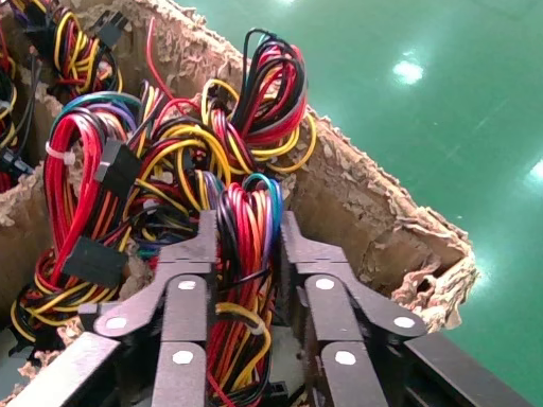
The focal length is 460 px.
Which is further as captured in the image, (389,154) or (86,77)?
(389,154)

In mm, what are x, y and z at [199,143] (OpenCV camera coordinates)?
(-32, -26, 203)

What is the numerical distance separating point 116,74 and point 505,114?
172.8cm

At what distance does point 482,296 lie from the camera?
128.1cm

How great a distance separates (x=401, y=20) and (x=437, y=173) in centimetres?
79.3

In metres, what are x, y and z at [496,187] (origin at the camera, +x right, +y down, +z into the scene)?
(0.689, -0.049, 1.517)

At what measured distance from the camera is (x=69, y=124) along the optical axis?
7.46 inches

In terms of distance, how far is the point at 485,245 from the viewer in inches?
54.41

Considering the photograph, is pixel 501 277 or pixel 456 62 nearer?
pixel 501 277

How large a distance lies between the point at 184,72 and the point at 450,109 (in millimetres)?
1584

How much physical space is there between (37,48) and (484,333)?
124.8cm

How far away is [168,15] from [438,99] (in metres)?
1.60

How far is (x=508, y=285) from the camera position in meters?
1.32

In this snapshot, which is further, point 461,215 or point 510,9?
point 510,9

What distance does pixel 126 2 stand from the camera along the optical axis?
0.28m

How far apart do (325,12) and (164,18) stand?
5.812 ft

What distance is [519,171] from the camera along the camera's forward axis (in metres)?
1.57

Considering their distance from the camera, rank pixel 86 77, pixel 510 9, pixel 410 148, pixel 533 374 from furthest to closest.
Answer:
pixel 510 9 → pixel 410 148 → pixel 533 374 → pixel 86 77

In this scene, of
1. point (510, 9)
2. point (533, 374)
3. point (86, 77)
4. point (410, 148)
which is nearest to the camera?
point (86, 77)

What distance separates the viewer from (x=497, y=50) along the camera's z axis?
6.428ft

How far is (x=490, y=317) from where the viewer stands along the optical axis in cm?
124.9

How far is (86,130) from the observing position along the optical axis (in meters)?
0.18

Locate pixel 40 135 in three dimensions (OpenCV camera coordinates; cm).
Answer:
(-13.0, -3.9, 24.9)
